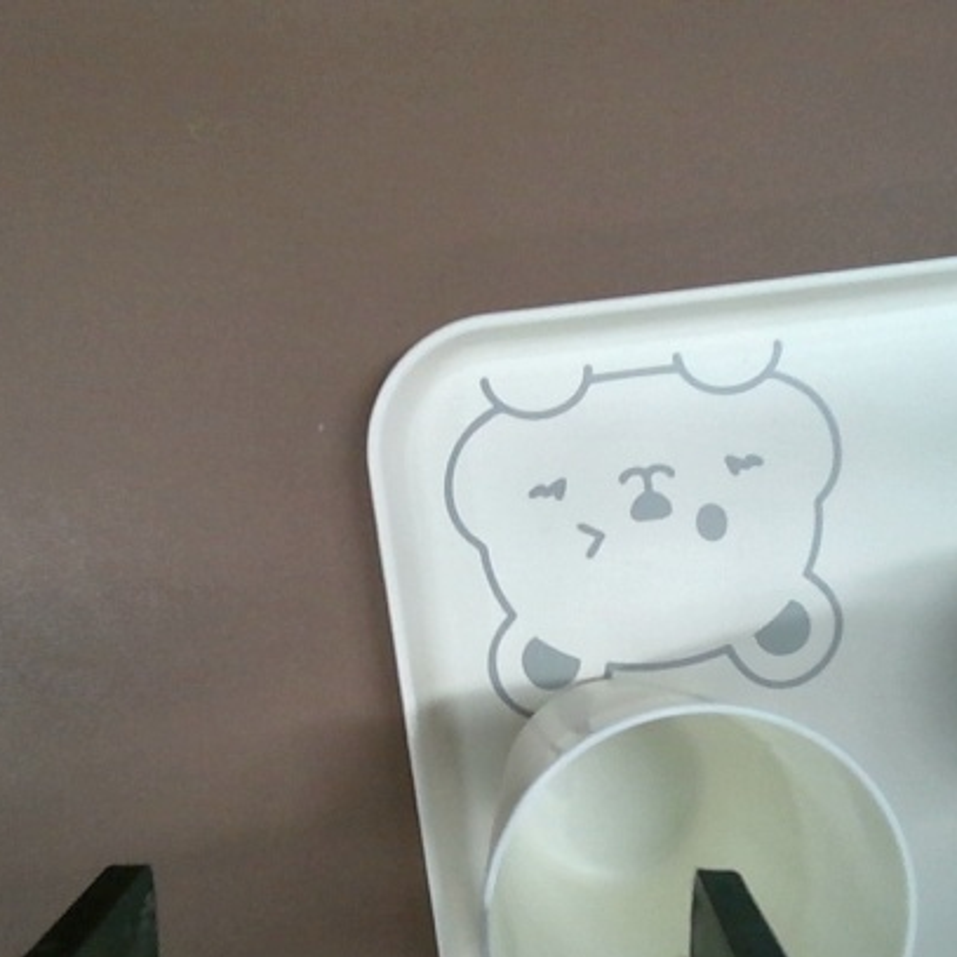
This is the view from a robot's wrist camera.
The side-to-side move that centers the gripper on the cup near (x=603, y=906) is 0.04 m to the right.
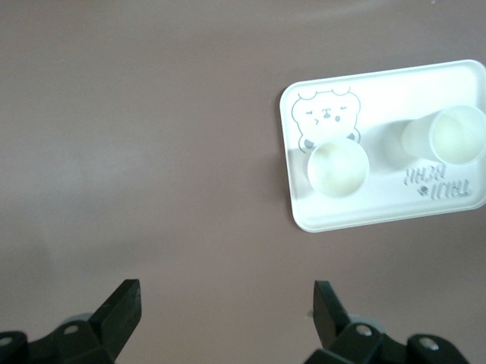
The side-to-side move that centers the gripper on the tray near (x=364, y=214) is 0.19 m to the right.
